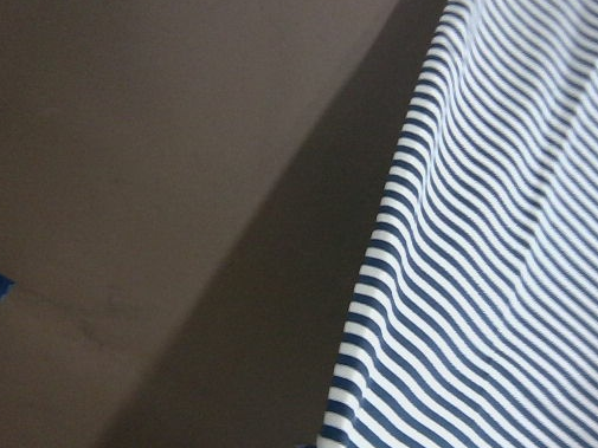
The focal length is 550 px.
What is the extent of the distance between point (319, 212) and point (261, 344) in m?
0.066

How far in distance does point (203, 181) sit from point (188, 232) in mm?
24

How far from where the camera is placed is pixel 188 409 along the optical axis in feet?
0.796

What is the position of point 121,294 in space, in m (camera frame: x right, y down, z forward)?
(-0.078, 0.031, 0.242)

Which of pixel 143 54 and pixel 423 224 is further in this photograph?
pixel 143 54

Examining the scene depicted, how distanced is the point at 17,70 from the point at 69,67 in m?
0.023

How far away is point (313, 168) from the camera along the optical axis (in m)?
0.261

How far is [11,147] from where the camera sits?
0.240m

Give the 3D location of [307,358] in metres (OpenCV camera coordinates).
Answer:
(0.004, 0.061, 0.251)

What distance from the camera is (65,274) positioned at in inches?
9.41

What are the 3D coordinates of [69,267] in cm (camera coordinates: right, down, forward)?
(-10.1, 1.9, 23.9)

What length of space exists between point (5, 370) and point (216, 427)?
93 millimetres

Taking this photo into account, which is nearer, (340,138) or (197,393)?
(197,393)

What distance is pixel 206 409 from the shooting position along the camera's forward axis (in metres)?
0.244

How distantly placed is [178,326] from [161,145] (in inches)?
3.24

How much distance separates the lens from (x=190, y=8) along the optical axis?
257 mm

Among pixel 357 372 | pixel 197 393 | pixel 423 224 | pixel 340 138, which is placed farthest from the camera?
pixel 340 138

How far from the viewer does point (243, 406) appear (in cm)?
24.6

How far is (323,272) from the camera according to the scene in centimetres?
25.6

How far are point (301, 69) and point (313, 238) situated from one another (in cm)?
8.4

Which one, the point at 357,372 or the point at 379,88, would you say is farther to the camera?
the point at 379,88

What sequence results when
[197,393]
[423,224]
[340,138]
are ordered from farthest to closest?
[340,138] > [197,393] > [423,224]

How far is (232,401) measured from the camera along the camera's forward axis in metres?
0.245
